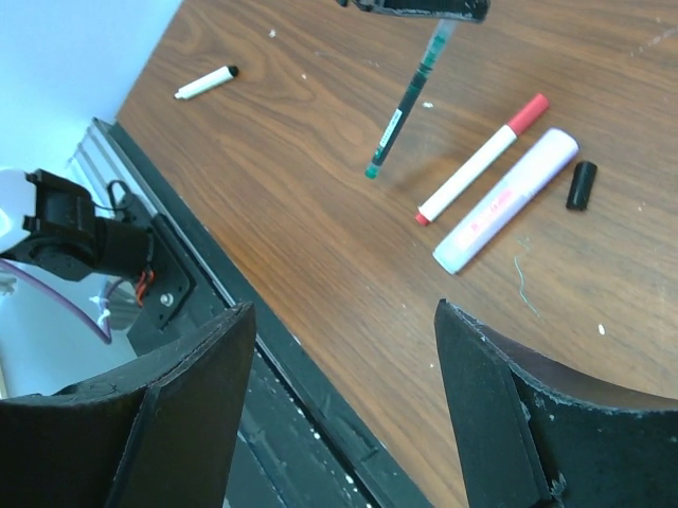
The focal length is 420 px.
Measuring sideways from the red cap at (535, 108), which edge of the frame, left or right, could a ruler reach in the shortest distance?
right
Which side of the small black cap at (585, 171) is its near side to the gripper, right or left, as the camera sees it?
left
